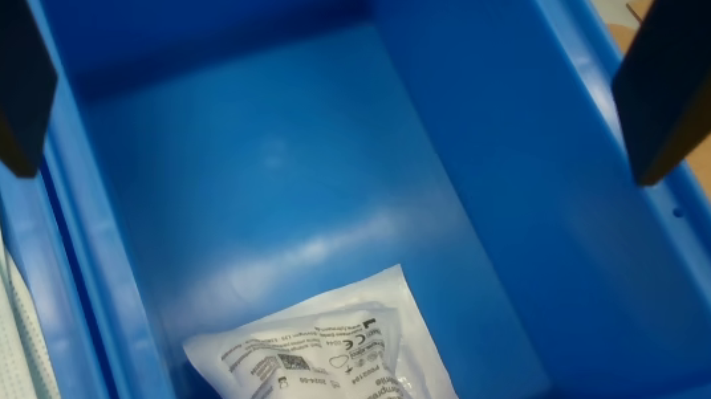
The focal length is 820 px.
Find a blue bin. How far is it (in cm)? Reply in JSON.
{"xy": [336, 68], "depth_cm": 35.8}
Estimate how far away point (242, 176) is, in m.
0.33
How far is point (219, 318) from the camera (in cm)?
30.7
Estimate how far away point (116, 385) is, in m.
0.18
